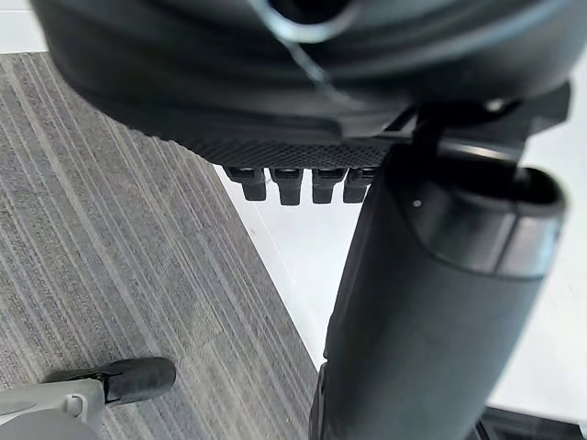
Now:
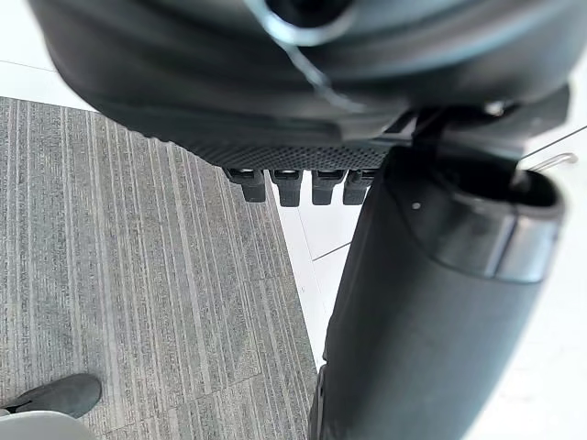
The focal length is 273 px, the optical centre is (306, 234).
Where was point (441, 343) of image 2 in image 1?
moved
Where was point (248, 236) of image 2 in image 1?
[168, 185]
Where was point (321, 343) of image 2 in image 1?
[284, 285]
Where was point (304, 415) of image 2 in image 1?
[281, 357]
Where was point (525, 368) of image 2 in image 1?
hidden
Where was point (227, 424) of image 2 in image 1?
[195, 391]
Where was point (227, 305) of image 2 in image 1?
[162, 272]
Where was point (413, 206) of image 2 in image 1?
on the gripper
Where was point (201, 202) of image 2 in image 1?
[87, 153]
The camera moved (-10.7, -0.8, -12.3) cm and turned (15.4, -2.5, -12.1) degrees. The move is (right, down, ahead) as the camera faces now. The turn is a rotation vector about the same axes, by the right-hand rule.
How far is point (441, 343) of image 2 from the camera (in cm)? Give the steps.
Same point in image 1: it moved, so can't triangulate
Depth ≈ 5.1 cm
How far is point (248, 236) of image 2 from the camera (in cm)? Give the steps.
Same point in image 1: (168, 185)
Lens distortion: small
Corrected for the turn = (168, 185) rotated by (-15.4, 2.5, 12.1) degrees = (191, 233)
Shift in x = 191 - 248 = -57 px
Pixels from centre = 191 - 306 = -115 px
Depth = (focal length × move right - pixels from centre × move ahead) / shift = (273 × (-10.7) - (-115) × (-12.3)) / (-57) = (-2921.1 - 1414.5) / (-57) = -4335.6 / (-57) = 76.1 cm
